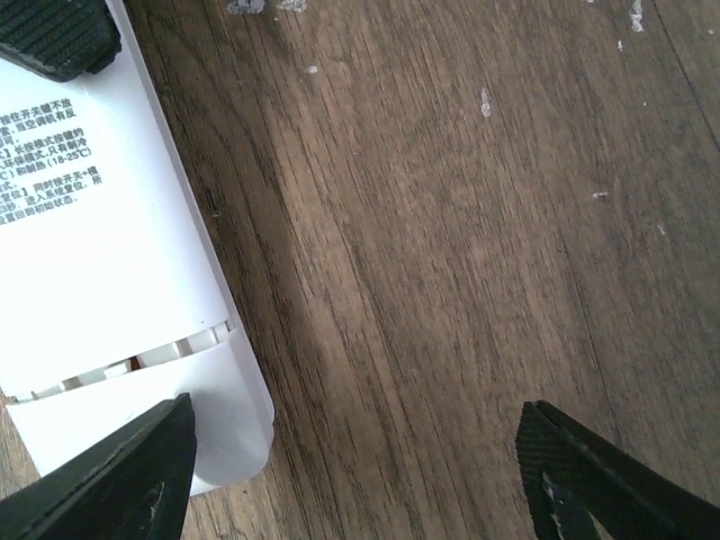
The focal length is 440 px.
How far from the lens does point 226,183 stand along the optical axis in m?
0.137

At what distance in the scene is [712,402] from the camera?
0.464 feet

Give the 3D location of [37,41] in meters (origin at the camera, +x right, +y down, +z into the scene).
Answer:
(-0.062, -0.044, 0.084)

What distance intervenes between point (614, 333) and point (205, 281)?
12.7 centimetres

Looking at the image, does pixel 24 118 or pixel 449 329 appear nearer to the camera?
pixel 24 118

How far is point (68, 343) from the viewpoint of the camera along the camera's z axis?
0.091 meters

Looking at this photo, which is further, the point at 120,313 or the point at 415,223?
the point at 415,223

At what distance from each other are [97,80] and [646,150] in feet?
0.552

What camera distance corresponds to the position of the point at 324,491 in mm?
127

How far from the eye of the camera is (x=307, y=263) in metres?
0.136

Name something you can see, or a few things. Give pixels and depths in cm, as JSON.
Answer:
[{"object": "remote", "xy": [102, 225], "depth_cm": 9.1}]

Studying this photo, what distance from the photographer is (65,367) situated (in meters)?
0.092

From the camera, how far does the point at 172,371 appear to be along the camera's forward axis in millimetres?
95

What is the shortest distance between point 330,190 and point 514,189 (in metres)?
0.061

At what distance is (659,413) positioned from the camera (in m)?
0.139

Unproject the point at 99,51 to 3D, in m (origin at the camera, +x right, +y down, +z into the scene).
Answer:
(-0.052, -0.044, 0.088)

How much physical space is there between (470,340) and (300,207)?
0.067 meters

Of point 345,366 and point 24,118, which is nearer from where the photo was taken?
point 24,118
